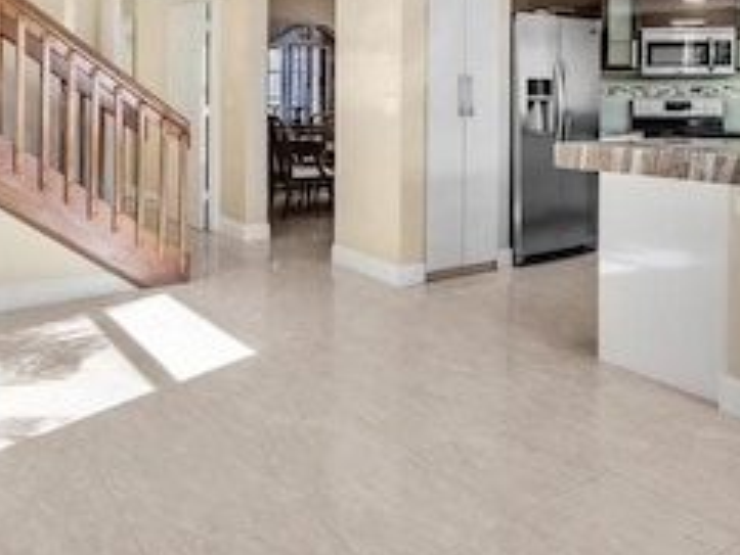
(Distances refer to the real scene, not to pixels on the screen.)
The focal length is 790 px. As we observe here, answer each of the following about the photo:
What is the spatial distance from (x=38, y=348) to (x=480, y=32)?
3.25 metres

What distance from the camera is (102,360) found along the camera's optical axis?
3713 mm

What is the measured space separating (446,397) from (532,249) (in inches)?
110

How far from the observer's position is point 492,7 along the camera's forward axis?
5149 mm

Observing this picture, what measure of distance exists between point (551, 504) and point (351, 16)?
3.71 meters

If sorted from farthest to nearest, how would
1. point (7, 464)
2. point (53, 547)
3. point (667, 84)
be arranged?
point (667, 84) → point (7, 464) → point (53, 547)

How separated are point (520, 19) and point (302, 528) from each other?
414 cm

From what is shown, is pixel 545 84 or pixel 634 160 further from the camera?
pixel 545 84

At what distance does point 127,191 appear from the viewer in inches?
236

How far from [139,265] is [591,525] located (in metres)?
3.42

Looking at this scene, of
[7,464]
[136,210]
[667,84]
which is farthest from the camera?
[667,84]

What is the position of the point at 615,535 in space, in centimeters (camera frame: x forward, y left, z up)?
(223, -66, -66)

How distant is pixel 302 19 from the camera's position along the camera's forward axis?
8721 mm

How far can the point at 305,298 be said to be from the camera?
471cm

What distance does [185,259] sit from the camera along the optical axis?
17.0 feet

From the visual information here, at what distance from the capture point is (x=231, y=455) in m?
2.74

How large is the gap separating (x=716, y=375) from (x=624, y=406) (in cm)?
38

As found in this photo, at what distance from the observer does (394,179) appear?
497cm

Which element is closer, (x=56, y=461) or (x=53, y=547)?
(x=53, y=547)

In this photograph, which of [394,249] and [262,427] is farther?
[394,249]

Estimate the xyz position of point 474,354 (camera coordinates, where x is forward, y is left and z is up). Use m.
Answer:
(3.71, -0.49, -0.32)

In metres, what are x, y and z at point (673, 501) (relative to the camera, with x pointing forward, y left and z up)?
(2.39, -0.89, -0.62)

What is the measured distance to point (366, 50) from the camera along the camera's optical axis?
16.6ft
